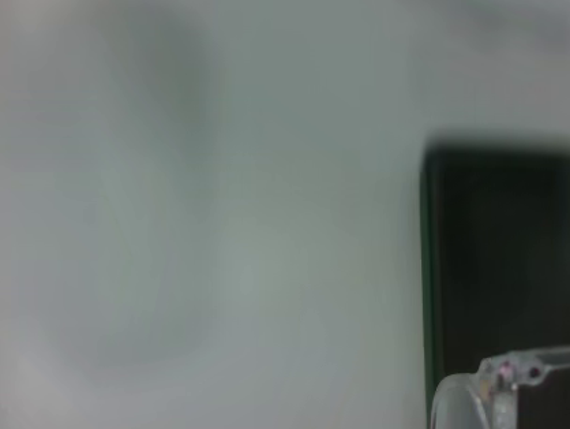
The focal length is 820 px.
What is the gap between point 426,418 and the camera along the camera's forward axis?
12.18 inches

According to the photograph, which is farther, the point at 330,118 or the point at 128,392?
the point at 330,118

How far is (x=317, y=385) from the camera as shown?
314 millimetres

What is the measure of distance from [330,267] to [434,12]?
15.1 centimetres

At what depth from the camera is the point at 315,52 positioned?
15.56 inches

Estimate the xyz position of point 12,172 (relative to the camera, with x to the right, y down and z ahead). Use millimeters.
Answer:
(-116, -18, 354)

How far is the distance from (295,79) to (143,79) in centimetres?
7.0

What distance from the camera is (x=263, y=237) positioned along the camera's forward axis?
344 mm

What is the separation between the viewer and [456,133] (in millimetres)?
374

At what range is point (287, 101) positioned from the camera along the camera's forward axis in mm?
379

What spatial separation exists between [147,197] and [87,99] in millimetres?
60

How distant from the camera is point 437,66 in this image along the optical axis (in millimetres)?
394

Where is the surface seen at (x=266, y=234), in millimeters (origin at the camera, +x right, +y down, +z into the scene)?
(-8, 8, 344)

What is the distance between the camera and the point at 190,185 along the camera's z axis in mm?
355

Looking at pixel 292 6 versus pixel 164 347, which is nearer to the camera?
pixel 164 347

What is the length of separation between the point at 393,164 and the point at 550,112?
0.261ft

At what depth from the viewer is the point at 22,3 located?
1.334 ft

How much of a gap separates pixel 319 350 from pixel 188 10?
7.26 inches

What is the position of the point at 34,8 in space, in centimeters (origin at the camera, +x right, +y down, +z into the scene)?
(-12.1, -9.9, 40.5)

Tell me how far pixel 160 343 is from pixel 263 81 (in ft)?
0.445

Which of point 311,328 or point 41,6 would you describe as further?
point 41,6
